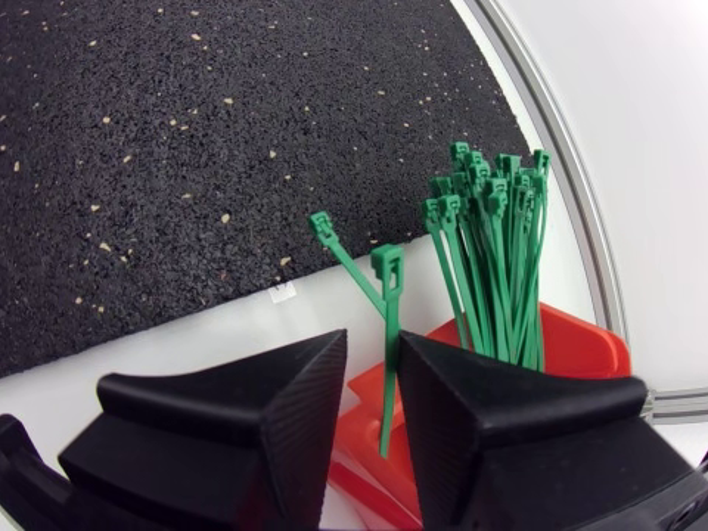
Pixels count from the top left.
If I'm looking through this camera, how far away is the small white label at x=280, y=292? Answer in m.
0.180
What's the distance to pixel x=232, y=301 from the camera position? Answer in m.
0.165
need distance the small white label at x=280, y=292 to pixel x=115, y=283
Answer in m.
0.089
From the camera's point of view, is pixel x=155, y=353 more than 0.3 m away? Return a boolean.
False
How far does pixel x=453, y=205 lie from the point of view of this shot? Answer in m.
0.130
